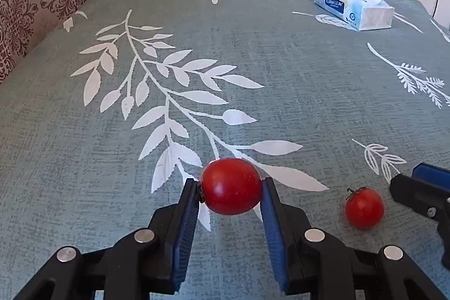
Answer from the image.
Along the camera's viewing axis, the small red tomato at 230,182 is 0.109 m out.
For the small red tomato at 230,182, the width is 0.026 m.
